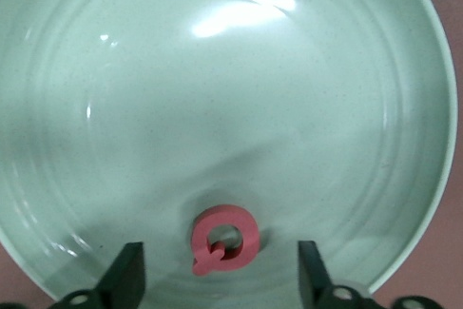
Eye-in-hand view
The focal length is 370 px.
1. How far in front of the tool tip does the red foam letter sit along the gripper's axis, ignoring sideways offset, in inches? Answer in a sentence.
I'd say 0.6 in.
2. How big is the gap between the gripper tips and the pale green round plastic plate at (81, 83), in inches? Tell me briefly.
3.9 in away.
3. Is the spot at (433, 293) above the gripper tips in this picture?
No.
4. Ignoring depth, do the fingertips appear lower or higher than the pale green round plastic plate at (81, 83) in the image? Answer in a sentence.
The fingertips are lower in the image.
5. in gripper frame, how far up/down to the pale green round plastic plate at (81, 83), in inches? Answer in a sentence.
Shift 3.0 in up.
